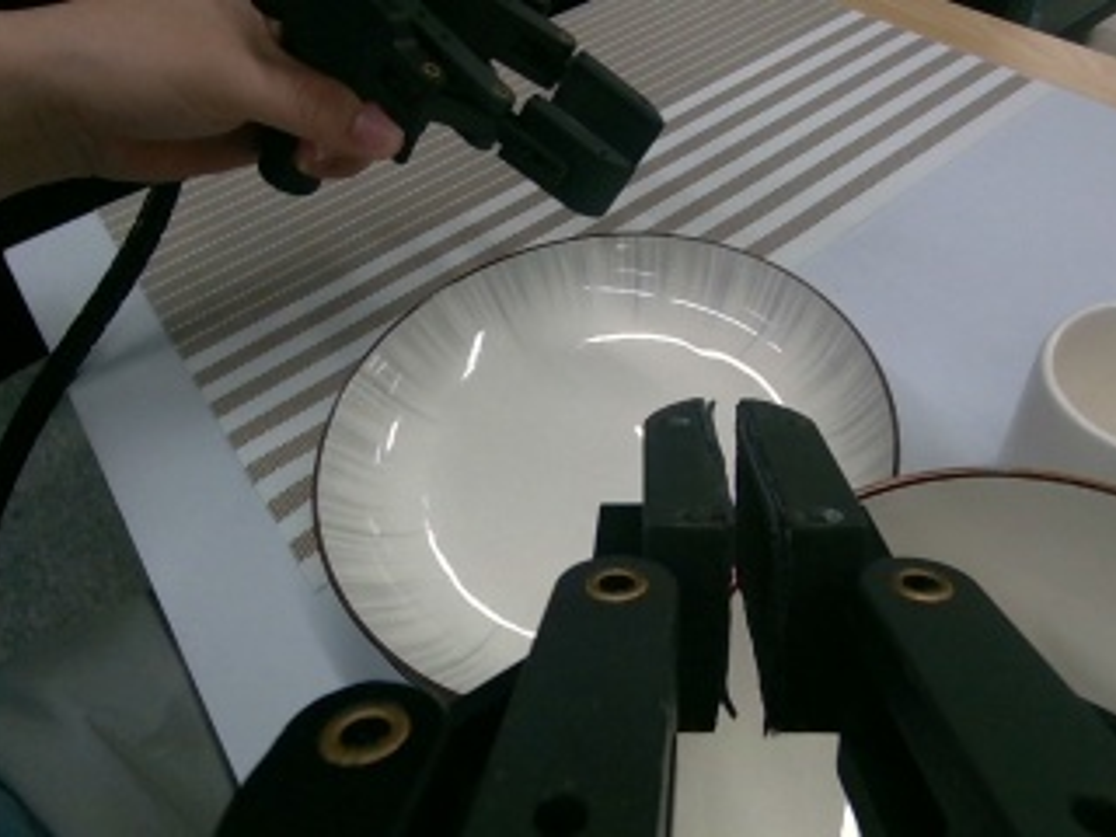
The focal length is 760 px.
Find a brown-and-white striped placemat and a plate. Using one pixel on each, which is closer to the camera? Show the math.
Brown-and-white striped placemat: pixel (814, 102), depth ~ 43.3 cm
Plate: pixel (500, 395), depth ~ 29.1 cm
Comparison: 29.1 < 43.3
Closer to the camera: plate
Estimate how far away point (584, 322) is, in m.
0.303
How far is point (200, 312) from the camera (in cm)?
36.2
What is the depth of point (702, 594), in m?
0.079
